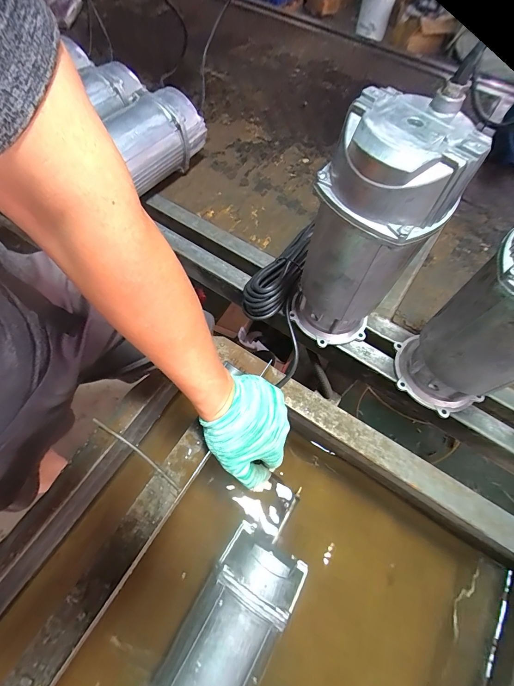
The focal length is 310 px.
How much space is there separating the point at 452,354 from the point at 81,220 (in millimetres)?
388

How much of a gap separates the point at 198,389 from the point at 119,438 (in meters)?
0.181

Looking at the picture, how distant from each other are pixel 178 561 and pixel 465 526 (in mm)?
441

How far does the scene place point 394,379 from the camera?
1.557ft

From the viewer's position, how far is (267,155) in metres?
0.741

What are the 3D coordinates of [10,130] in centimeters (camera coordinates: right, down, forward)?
(-12.0, -10.3, 15.1)

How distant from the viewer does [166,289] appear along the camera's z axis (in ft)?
0.767

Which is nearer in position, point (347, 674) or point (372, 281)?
point (372, 281)

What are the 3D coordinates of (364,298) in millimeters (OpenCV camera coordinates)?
(135, -55, 387)

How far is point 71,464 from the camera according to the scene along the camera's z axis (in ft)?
1.331

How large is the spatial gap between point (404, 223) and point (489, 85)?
40.35 inches

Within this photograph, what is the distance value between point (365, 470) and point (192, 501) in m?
0.305

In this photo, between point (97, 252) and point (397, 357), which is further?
point (397, 357)

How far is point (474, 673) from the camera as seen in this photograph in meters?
0.425

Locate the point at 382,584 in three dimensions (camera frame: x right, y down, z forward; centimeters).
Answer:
(20.6, 39.5, 50.6)

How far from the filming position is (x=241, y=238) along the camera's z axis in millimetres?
608

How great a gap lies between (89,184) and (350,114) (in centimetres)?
23.6

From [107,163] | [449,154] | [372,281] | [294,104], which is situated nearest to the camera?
[107,163]

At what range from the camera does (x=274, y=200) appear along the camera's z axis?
0.666 metres

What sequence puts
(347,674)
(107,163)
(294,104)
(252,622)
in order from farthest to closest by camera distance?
(294,104) → (347,674) → (252,622) → (107,163)

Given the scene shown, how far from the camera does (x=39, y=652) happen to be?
323 mm

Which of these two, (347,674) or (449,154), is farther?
(347,674)

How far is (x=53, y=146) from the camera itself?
0.528 ft
